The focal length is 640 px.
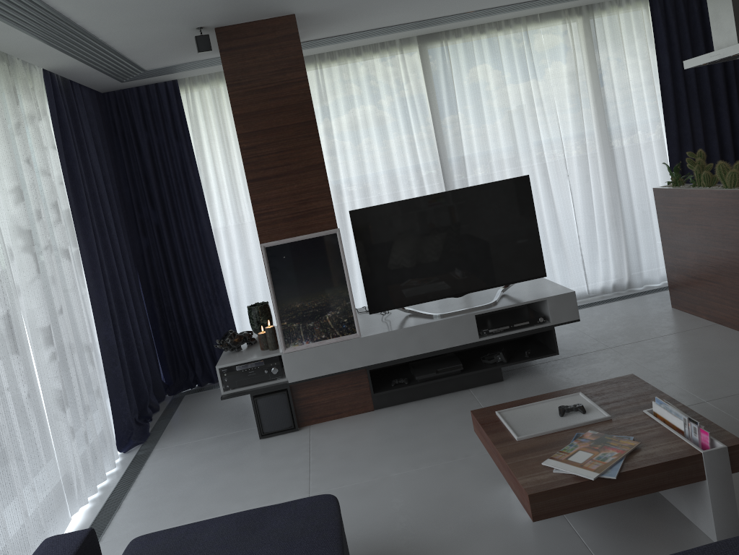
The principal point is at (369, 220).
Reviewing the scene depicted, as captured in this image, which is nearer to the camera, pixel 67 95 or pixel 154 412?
pixel 67 95

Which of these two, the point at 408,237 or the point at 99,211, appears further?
the point at 99,211

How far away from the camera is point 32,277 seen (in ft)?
11.1

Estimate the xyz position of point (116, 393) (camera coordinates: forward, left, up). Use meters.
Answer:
(4.29, 1.70, -1.16)

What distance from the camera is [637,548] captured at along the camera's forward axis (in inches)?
91.2

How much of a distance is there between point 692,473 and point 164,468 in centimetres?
294

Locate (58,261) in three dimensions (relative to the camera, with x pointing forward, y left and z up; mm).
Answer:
(3851, 1881, -246)

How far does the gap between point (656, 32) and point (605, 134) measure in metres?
1.00

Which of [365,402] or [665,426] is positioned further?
[365,402]

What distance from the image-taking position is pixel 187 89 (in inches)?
210

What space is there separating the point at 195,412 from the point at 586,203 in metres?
3.72

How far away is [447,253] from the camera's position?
425 centimetres

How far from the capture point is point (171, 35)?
3850 millimetres

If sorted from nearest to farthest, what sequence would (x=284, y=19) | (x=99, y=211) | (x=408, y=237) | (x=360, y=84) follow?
(x=284, y=19) → (x=408, y=237) → (x=99, y=211) → (x=360, y=84)

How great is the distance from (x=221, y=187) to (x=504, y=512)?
3621 mm

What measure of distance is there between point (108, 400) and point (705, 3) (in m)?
5.78

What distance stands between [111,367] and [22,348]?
3.81 ft

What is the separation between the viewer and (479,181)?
5626mm

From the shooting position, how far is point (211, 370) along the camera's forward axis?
537cm

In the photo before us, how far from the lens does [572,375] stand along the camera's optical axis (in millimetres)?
4058

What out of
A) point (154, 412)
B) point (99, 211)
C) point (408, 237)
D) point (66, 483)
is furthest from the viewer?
point (154, 412)

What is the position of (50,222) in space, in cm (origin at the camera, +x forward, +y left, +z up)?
(383, 192, -1)

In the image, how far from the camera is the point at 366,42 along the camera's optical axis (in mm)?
5234
